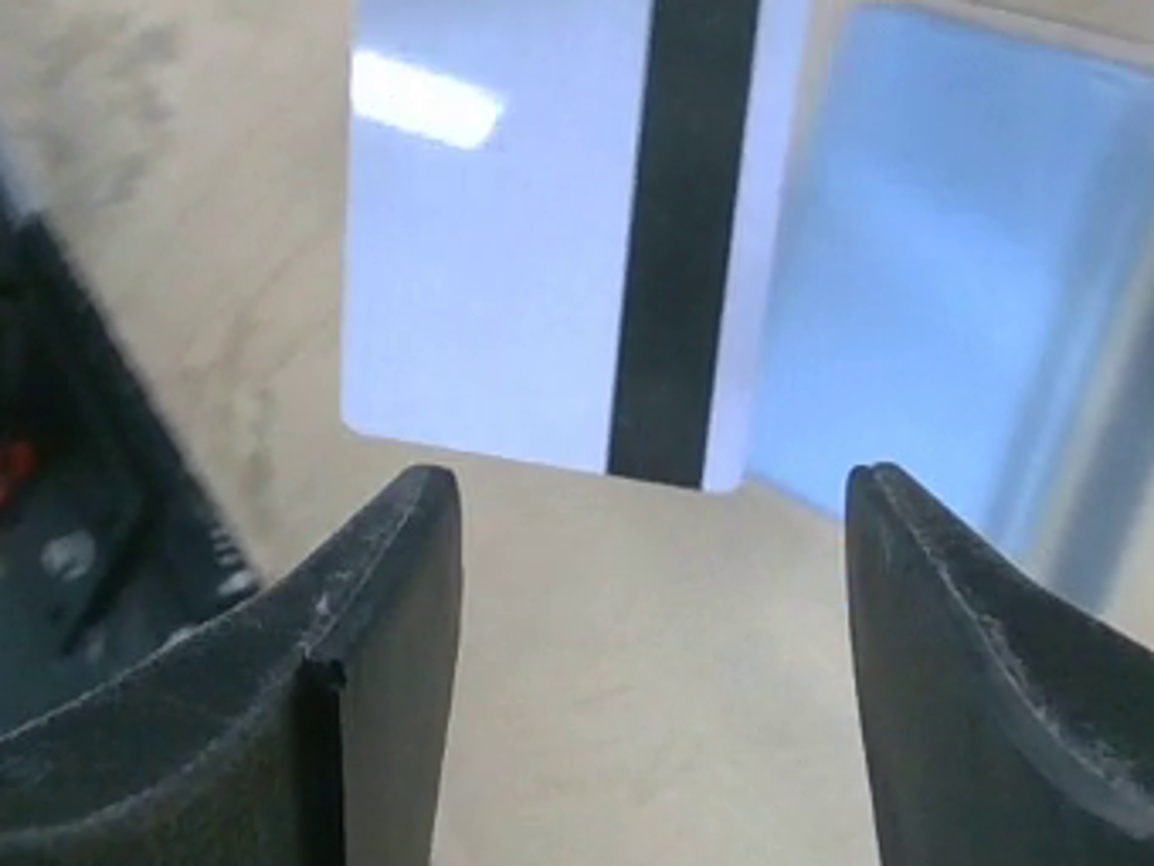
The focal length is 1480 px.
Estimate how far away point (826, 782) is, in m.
0.29
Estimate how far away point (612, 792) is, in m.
0.32
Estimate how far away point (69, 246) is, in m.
0.49
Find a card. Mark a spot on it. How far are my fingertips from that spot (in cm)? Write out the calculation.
Where the fingertips would meet: pixel (649, 491), depth ≈ 15.0 cm
Card: pixel (582, 42), depth ≈ 17.2 cm
Ahead = object depth − fingertip depth = 17.2 − 15.0 = 2.2 cm
Right of the fingertips ≈ -0.8 cm
Down from the fingertips ≈ -5.0 cm
Total distance = √(ahead² + right² + down²) = √(2.2² + (-0.8)² + (-5.0)²) = 5.5 cm
